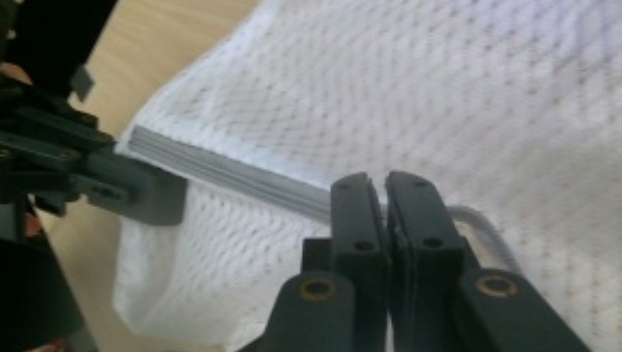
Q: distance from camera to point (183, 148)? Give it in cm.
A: approx. 16.7 centimetres
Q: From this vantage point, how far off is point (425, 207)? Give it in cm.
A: approx. 8.7 centimetres
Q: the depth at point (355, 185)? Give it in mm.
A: approx. 100 millimetres
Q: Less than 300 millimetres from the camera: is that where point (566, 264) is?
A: yes
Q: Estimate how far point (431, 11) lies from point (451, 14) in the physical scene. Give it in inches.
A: approx. 0.3 inches
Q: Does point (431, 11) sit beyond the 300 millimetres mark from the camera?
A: no
